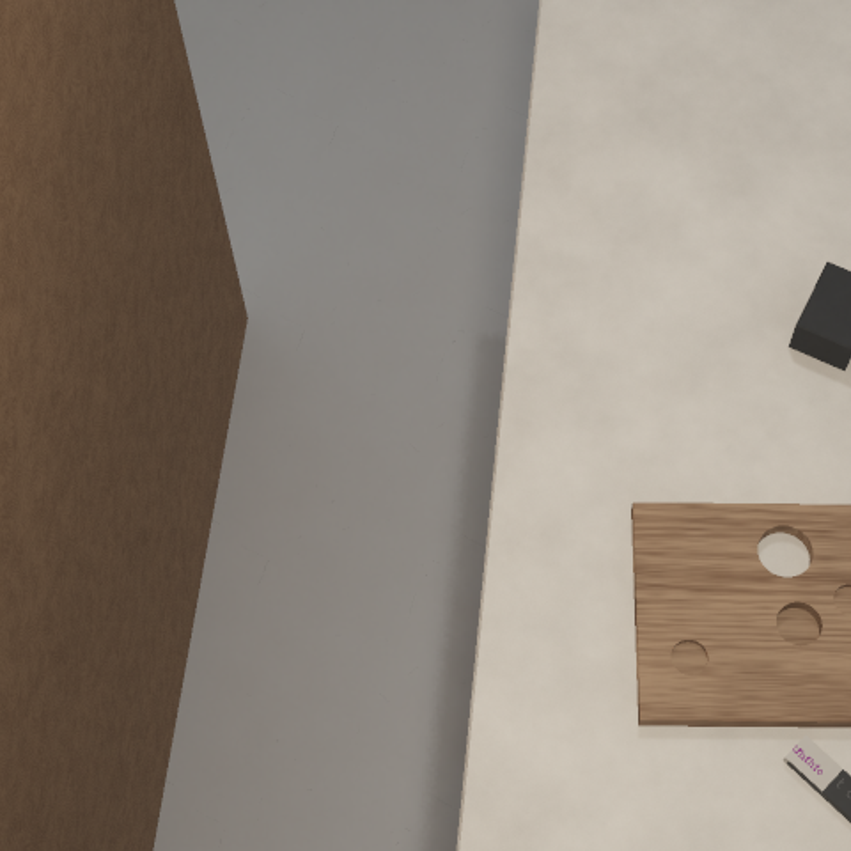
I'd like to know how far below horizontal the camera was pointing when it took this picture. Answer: roughly 63 degrees
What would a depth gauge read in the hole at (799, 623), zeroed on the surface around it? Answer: roughly 0.4 inches
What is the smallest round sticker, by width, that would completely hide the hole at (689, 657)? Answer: roughly 0.9 inches
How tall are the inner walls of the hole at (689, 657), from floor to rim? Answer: roughly 0.2 inches
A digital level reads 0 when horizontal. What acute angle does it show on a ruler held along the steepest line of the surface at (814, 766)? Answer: roughly 1 degree
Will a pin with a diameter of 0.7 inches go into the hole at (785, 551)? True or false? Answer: true
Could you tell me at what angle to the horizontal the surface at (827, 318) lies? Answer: roughly 0 degrees
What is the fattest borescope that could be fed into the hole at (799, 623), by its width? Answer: roughly 1.2 inches
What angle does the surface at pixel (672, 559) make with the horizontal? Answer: roughly 0 degrees
